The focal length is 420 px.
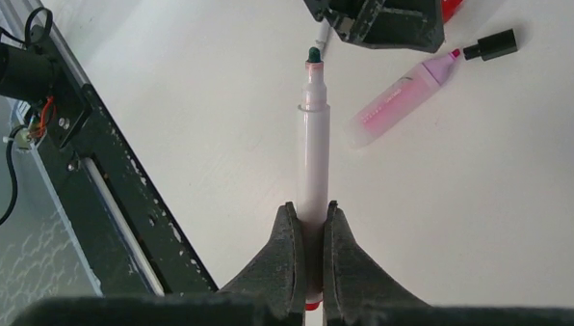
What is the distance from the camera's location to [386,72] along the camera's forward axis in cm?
31.7

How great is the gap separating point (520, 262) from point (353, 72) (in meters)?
0.18

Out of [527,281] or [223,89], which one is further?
[223,89]

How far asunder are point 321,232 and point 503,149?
0.655ft

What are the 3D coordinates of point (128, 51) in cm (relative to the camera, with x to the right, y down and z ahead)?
(-18.3, -12.9, 49.8)

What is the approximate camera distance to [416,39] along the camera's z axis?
0.843ft

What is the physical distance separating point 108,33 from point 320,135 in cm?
49.6

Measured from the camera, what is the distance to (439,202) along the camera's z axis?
11.06 inches

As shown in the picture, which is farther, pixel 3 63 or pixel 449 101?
pixel 3 63

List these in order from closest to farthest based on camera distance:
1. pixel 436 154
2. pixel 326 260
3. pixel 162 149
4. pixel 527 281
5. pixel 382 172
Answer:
pixel 326 260 → pixel 527 281 → pixel 436 154 → pixel 382 172 → pixel 162 149

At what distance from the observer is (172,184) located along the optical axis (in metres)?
0.43

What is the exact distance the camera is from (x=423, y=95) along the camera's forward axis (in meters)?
0.29

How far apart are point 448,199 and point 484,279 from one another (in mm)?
57

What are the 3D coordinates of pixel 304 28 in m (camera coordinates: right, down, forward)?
(0.016, -0.118, 0.365)

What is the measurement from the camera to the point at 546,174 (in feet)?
0.81

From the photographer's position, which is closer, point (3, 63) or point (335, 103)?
point (335, 103)

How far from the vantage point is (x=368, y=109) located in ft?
1.03

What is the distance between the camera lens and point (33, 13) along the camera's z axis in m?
0.58

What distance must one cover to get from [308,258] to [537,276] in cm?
21.4

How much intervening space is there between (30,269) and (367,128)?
0.47m

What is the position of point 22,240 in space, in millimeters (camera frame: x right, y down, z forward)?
(-336, 99, 554)

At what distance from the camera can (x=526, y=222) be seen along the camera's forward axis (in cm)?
25.0

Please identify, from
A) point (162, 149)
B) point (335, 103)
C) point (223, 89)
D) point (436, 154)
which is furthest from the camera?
point (162, 149)
